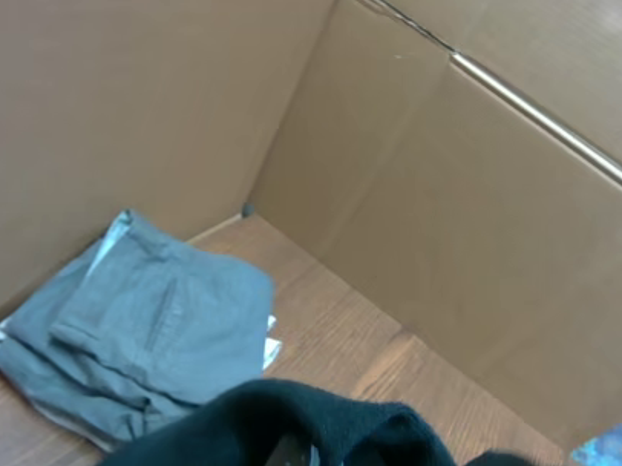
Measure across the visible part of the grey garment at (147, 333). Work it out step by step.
True size ≈ 29.4 cm
Edges: (52, 419), (232, 257)
Size in pixels = √((232 - 52)² + (419 - 257)²) = 242 px
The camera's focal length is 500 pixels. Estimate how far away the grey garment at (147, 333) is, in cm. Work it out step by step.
Distance = focal length × true size / size in pixels = 500 × 29.4 / 242 = 60.7 cm
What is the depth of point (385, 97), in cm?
82.8
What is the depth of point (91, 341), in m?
0.532
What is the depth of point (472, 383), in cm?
94.9
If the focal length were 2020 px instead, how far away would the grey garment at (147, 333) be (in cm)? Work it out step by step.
Distance = focal length × true size / size in pixels = 2020 × 29.4 / 242 = 245.4 cm
